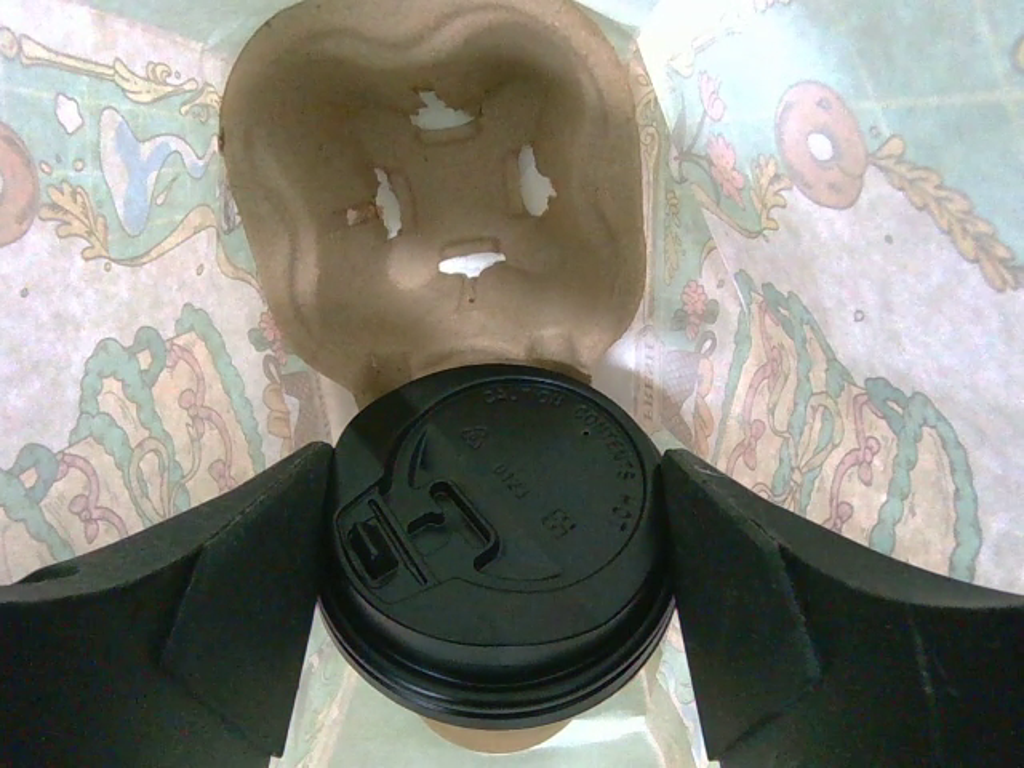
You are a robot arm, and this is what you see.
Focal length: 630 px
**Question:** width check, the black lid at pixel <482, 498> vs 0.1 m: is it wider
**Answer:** No

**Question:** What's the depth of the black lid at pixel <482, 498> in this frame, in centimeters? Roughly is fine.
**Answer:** 14 cm

